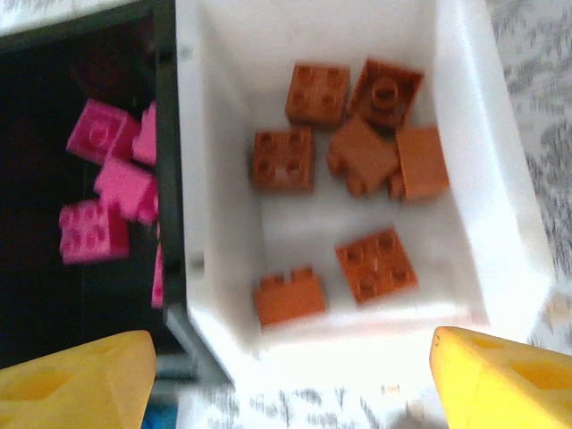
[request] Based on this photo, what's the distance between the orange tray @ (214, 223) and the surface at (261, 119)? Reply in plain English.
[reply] Estimated: 0.104 metres.
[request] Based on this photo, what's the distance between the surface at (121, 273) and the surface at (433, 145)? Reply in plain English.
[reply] Estimated: 0.193 metres.
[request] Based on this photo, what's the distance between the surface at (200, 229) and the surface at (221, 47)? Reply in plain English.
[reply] Estimated: 0.094 metres.
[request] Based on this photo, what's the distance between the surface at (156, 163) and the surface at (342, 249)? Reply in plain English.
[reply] Estimated: 0.095 metres.
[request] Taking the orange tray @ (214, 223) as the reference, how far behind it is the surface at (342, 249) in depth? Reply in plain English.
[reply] Depth difference is 0.041 metres.
